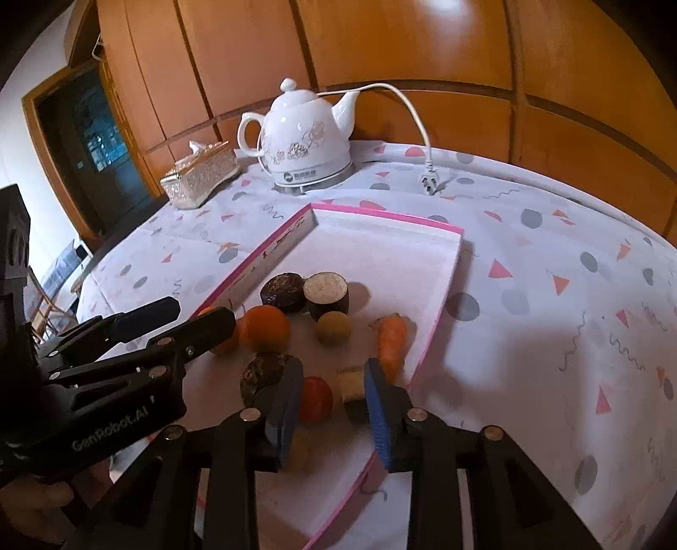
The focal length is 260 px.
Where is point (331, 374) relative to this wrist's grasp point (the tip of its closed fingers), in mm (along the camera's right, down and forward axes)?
(-2, 22, 55)

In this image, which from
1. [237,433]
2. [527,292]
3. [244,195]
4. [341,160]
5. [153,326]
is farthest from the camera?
[244,195]

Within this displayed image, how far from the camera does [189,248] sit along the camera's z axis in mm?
374

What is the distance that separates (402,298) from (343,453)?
0.441 feet

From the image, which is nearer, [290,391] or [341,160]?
[290,391]

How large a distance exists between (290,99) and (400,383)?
423 millimetres

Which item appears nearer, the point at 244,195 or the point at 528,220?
the point at 528,220

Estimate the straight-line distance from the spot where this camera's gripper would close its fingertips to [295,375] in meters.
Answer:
0.028

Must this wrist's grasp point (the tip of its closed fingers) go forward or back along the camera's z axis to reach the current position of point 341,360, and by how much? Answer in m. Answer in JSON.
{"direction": "forward", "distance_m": 0.061}

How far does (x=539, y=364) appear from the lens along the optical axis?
0.504 ft

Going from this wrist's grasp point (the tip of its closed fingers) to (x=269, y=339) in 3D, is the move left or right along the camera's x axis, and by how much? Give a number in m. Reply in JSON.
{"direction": "left", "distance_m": 0.048}

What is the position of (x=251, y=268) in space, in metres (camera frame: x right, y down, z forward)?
(-0.085, -0.027, 0.261)

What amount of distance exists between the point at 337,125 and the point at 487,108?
0.837 feet

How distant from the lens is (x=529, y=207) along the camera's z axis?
0.277 m

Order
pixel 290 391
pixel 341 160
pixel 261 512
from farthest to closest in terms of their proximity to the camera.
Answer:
pixel 341 160
pixel 261 512
pixel 290 391

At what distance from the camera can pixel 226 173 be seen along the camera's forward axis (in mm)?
537

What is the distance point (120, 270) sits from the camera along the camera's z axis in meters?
0.401

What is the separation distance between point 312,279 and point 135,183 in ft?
13.826

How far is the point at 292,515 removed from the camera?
0.385 ft

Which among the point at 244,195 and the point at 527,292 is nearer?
the point at 527,292

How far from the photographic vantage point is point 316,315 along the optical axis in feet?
0.680

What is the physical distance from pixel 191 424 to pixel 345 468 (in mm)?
128

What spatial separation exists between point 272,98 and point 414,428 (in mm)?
658

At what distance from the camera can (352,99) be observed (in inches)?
12.94

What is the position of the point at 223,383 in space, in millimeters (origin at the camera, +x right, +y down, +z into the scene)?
(-91, 74, 193)

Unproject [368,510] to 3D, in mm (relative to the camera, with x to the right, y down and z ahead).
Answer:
(21, 130, 116)

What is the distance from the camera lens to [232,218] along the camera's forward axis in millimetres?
400
